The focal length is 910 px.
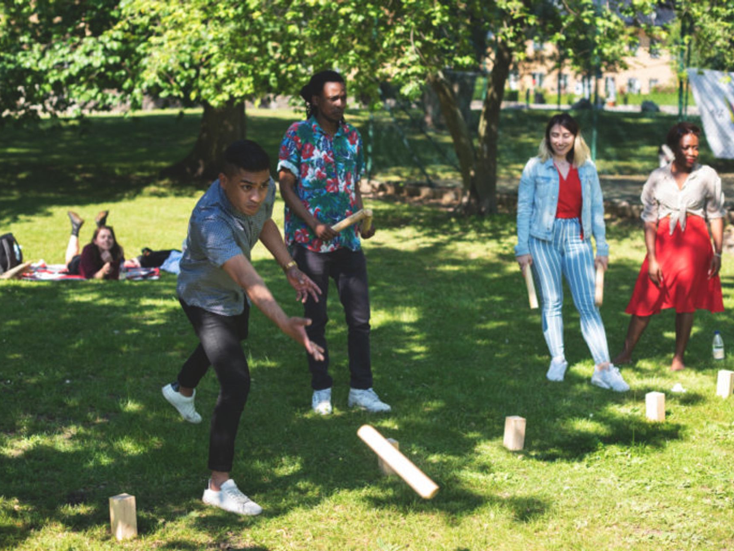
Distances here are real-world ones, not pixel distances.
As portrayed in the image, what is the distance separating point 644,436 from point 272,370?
110 inches

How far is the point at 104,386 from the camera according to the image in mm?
6461

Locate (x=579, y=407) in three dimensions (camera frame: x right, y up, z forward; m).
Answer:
(1.43, -0.89, 6.18)

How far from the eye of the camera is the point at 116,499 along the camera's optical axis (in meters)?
4.15

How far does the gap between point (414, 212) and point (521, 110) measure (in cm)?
1775

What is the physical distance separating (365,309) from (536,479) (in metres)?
1.64

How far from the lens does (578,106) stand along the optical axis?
113 ft

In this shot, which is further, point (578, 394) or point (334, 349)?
point (334, 349)

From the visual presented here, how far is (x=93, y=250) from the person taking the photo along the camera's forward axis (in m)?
10.3

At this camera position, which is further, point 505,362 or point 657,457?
point 505,362

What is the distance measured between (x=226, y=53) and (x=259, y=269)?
3.78m

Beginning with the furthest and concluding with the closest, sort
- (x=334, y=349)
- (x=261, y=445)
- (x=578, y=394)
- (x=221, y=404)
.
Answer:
(x=334, y=349)
(x=578, y=394)
(x=261, y=445)
(x=221, y=404)

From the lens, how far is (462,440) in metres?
5.58

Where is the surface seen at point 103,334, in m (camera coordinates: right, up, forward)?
(-2.26, -0.51, 7.81)

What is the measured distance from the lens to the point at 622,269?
1127 centimetres

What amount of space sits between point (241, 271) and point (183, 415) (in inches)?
71.1

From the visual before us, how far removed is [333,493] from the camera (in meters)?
4.79

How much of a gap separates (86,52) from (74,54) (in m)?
0.23

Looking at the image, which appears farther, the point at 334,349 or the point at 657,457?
the point at 334,349

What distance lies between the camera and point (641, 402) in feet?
20.8

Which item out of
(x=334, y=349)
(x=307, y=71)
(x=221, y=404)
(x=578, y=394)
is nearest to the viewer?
(x=221, y=404)

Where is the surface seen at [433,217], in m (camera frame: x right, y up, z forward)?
(1.16, 1.00, 15.81)

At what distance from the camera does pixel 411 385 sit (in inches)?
263
